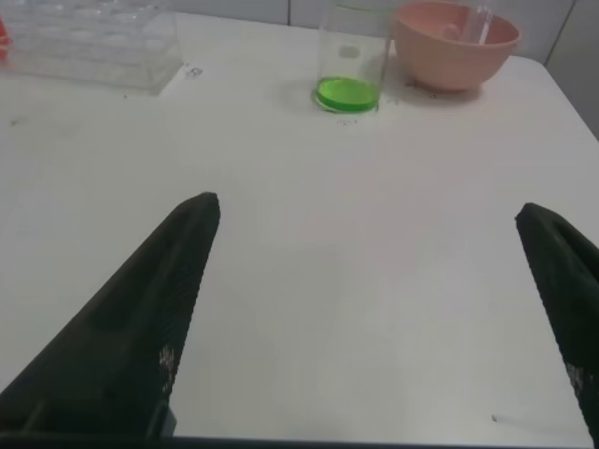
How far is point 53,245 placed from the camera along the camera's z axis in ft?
0.94

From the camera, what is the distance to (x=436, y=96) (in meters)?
0.48

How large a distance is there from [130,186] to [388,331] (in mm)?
230

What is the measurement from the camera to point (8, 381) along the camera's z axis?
21.9 centimetres

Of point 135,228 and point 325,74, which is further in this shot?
point 325,74

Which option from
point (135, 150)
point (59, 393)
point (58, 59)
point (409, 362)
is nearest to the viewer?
point (59, 393)

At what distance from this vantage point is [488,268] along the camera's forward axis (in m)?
0.28

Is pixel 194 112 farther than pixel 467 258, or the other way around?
pixel 194 112

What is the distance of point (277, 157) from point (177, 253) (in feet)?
0.93

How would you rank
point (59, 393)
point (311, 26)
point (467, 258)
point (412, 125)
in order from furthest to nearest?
point (311, 26) > point (412, 125) > point (467, 258) > point (59, 393)

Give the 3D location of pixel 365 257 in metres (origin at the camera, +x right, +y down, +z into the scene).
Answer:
(0.048, 0.024, 0.289)

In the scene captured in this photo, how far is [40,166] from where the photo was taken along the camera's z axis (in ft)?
1.14

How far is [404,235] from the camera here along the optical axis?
30.6 cm

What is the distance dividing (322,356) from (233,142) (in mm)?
227

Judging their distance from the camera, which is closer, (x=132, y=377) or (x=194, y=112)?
(x=132, y=377)

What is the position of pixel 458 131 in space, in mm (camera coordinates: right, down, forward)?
(171, -100, 422)

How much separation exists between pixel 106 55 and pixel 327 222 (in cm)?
32.5

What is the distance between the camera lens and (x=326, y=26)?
0.40 m

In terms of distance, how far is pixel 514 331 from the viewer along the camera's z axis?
248 mm

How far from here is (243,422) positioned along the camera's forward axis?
0.680ft

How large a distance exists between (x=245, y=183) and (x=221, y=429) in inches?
7.66

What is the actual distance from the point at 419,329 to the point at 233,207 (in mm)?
166

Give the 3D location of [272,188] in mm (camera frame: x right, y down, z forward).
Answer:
(-21, -29, 339)
